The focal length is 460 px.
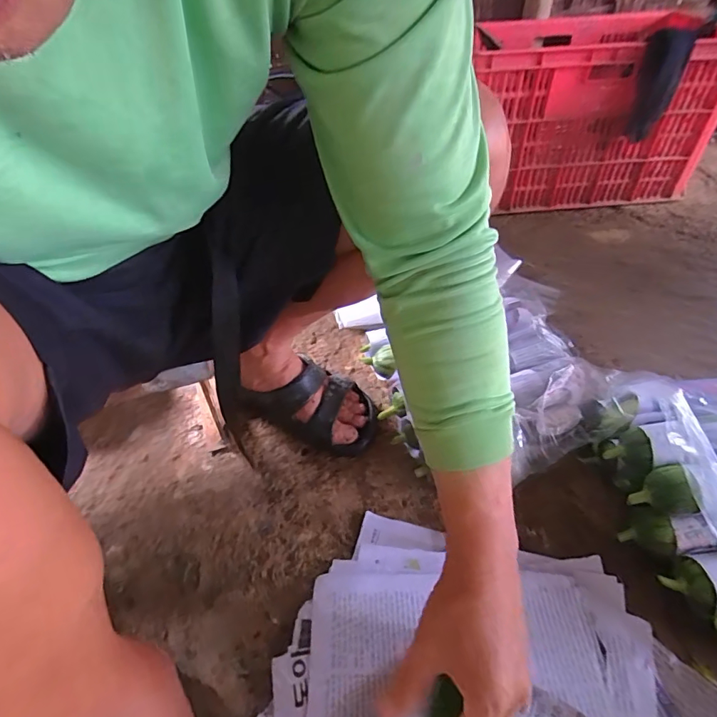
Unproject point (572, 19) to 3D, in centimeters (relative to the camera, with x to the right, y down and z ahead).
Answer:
(54.2, -85.8, 115.3)

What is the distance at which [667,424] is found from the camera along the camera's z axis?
0.501 m

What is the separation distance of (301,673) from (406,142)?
464 millimetres

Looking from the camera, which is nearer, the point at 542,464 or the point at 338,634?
the point at 338,634

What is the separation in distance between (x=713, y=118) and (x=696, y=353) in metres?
0.630

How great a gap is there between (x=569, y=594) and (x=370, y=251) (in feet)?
1.352

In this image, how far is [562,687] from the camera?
0.417 metres

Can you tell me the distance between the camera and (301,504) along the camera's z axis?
57.3 cm

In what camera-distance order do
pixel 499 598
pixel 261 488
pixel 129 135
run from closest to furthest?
1. pixel 129 135
2. pixel 499 598
3. pixel 261 488

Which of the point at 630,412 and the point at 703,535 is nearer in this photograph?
the point at 703,535

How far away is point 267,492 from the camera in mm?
587

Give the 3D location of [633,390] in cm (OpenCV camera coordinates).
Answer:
(33.6, 3.9, 55.6)

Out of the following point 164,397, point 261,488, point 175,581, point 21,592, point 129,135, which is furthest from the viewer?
point 164,397

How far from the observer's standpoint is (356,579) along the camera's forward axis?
498 mm

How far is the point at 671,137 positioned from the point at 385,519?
3.662ft

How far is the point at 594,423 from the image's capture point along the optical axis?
56.2 cm

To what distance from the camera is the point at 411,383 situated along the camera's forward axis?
36.2 centimetres

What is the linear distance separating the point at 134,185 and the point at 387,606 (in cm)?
44.9

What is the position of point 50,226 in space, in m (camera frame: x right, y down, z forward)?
(-0.156, -0.067, 0.231)

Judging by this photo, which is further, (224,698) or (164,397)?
(164,397)

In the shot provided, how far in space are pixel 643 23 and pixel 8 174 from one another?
1.528 metres

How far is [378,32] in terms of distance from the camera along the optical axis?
22.3 centimetres

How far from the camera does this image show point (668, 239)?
38.20 inches
